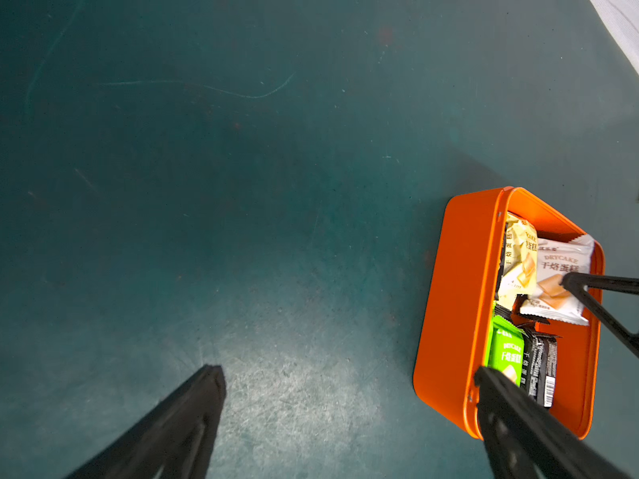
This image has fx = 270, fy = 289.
Q: Need the left-right offset of the orange storage box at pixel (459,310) wrt the fingertips. [inches] Just the number. Count right as positive.
A: +3.4
Q: Give me the fingertip distance to the white packet at pixel (562,258). [inches] Just the number.
A: 10.2
Q: Would the hand remain short of the orange storage box following a 8 inches forward move along its axis?
A: No.
